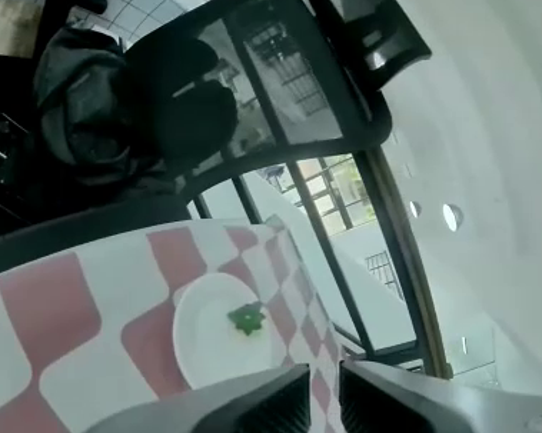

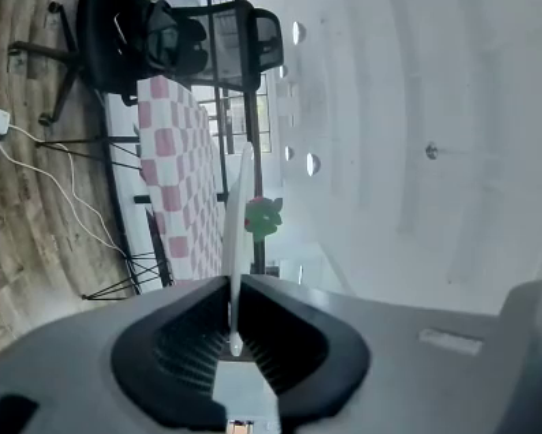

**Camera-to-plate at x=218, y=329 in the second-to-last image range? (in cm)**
24.7

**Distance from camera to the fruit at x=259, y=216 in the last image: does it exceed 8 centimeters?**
Yep.

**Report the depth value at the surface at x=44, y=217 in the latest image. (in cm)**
66.8

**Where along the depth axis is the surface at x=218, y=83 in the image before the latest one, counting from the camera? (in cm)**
46.9

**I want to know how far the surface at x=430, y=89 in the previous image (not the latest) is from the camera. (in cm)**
372.7

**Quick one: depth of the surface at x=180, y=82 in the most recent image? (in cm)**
87.1

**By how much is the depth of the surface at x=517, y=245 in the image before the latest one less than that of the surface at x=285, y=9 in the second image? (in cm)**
204.5

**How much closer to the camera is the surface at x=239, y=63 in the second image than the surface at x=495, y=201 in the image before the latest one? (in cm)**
171.4

